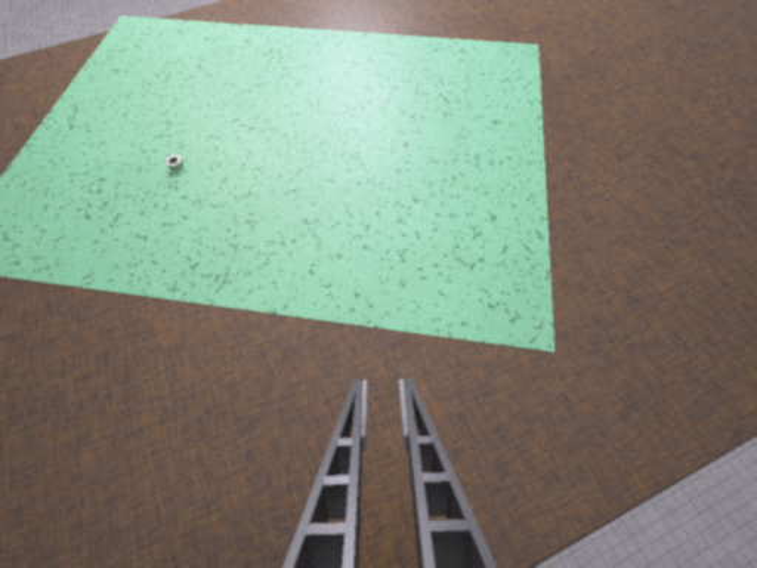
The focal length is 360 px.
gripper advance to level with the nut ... 6.9 inches
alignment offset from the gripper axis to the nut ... 5.8 inches left, 1.8 inches up
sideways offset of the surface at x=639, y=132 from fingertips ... 7.7 inches right
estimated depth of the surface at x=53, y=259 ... 9.3 inches
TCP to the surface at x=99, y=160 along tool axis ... 7.4 inches
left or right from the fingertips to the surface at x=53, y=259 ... left
